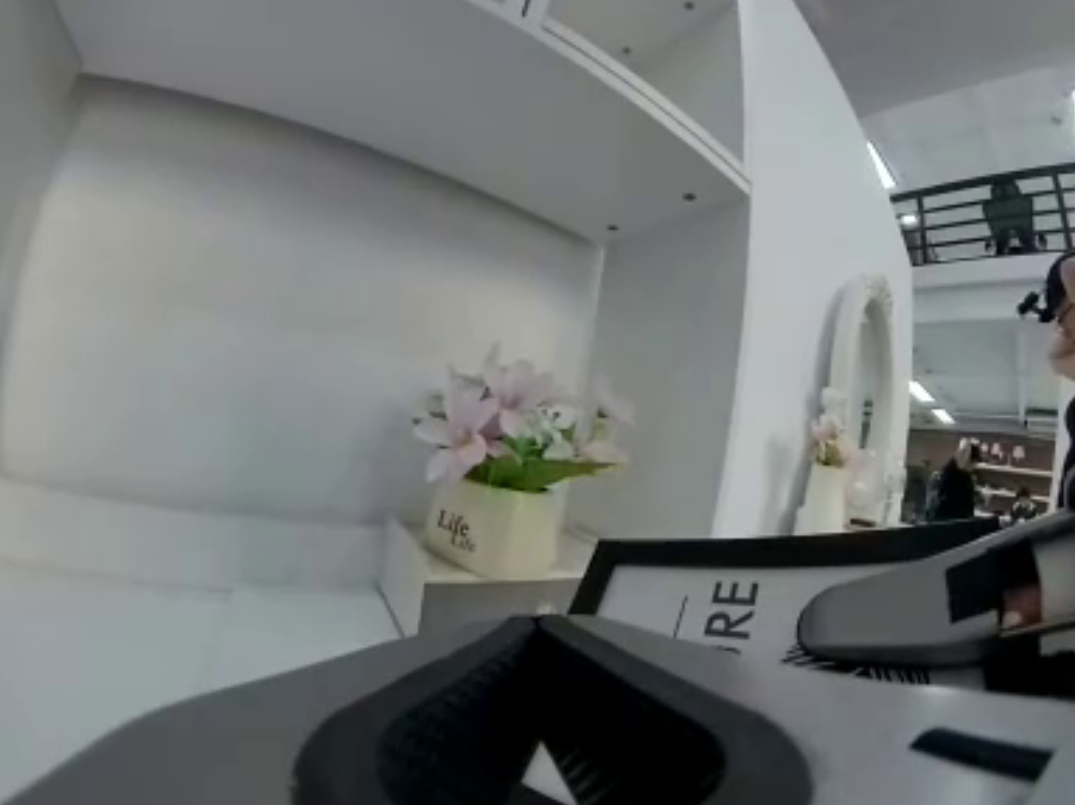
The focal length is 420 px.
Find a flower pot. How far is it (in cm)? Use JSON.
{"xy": [489, 531], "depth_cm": 33.9}
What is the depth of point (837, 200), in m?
1.03
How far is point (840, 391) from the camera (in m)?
0.89
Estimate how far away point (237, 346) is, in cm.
37.9
